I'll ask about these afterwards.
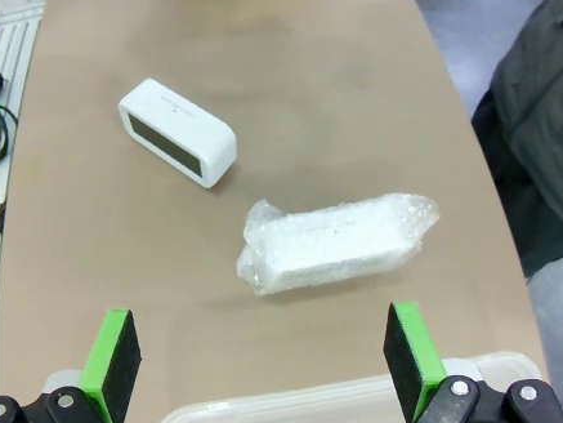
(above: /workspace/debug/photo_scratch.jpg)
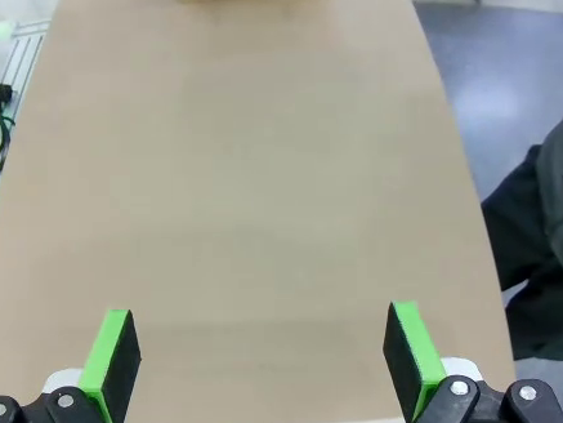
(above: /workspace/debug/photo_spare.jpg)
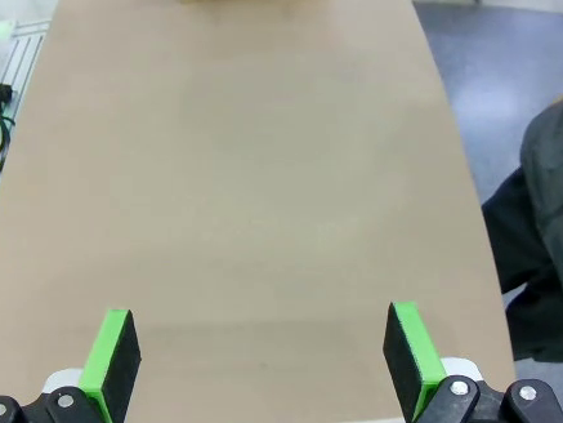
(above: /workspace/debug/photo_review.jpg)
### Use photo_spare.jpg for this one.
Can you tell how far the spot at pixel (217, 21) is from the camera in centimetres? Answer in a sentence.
That's 66.6cm.

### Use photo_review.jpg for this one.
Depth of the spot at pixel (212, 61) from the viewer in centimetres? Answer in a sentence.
I'd say 62.7cm.

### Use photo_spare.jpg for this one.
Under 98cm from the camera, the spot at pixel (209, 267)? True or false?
True

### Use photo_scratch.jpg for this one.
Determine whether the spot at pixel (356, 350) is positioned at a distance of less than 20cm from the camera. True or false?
False

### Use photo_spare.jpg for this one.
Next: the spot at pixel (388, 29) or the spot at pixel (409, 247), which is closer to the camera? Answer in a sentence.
The spot at pixel (409, 247) is closer to the camera.

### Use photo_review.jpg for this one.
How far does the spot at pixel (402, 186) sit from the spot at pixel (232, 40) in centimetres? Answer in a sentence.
I get 32.2cm.

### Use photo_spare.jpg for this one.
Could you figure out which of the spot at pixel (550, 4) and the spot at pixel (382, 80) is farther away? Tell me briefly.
Looks like the spot at pixel (550, 4).

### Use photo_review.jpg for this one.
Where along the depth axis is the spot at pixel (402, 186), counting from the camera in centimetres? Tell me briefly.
Estimated at 53.5cm.

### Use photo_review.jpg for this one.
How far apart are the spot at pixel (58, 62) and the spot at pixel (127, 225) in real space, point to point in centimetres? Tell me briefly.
Around 31.7cm.

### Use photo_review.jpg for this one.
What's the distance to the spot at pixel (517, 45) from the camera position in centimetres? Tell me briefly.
Somewhere near 191.1cm.

